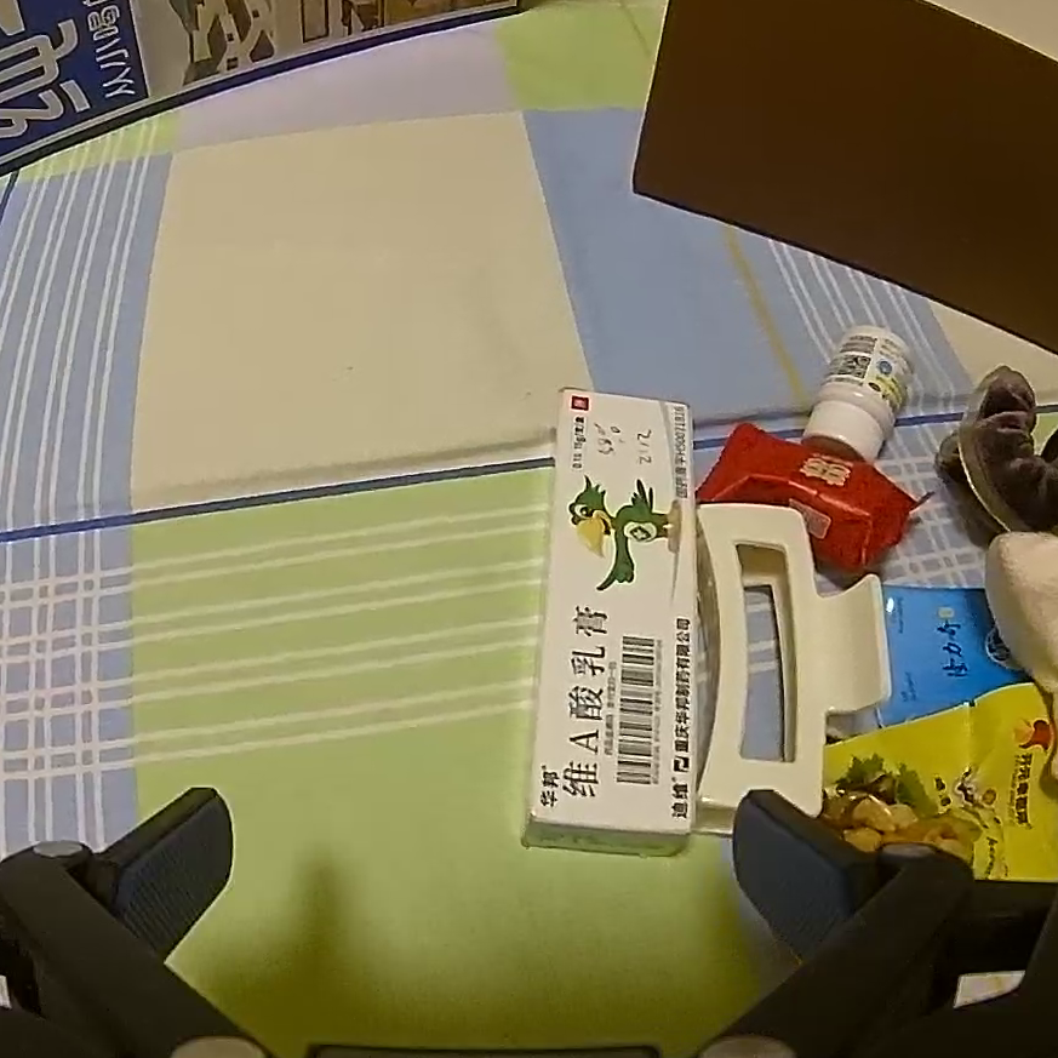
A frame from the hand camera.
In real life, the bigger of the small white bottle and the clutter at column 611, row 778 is the clutter.
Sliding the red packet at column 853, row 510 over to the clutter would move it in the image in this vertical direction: down.
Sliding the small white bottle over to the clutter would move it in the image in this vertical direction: down.
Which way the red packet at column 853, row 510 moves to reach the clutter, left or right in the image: left.
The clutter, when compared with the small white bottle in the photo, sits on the left.
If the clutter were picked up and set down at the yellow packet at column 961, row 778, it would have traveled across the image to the right.
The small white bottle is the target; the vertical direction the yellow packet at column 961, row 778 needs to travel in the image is up.
